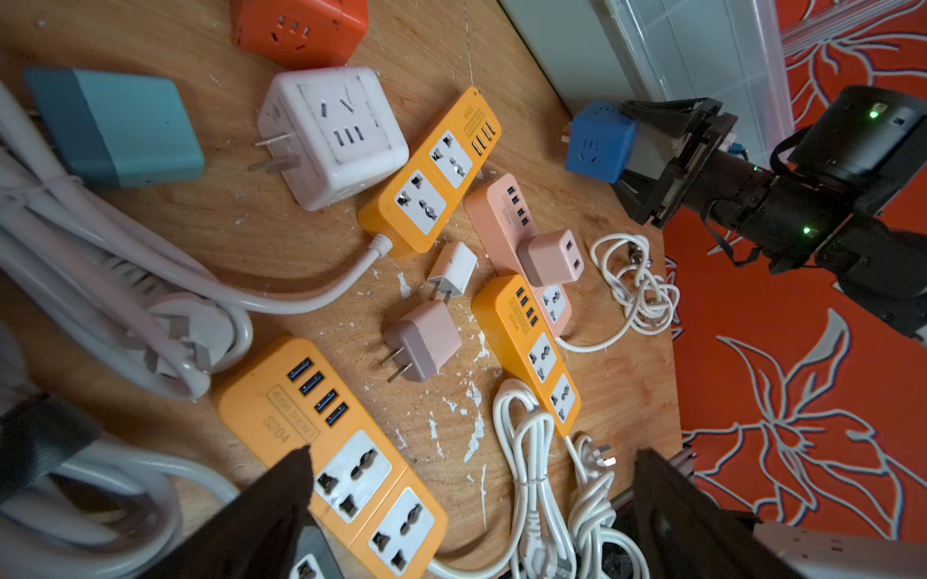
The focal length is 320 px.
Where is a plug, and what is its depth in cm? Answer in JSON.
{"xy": [423, 338], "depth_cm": 22.7}
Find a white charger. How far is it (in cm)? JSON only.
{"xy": [330, 131], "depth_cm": 16.7}
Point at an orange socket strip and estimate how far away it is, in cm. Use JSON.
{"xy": [287, 405], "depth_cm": 16.4}
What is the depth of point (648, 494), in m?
0.080
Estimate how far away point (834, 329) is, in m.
0.534
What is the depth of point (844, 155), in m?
0.249
